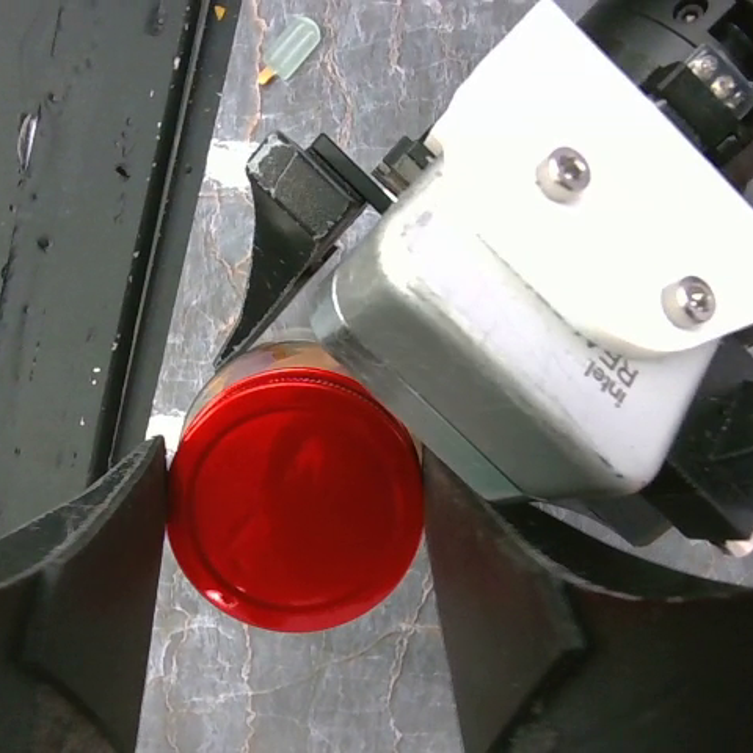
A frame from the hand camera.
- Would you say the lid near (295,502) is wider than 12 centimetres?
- no
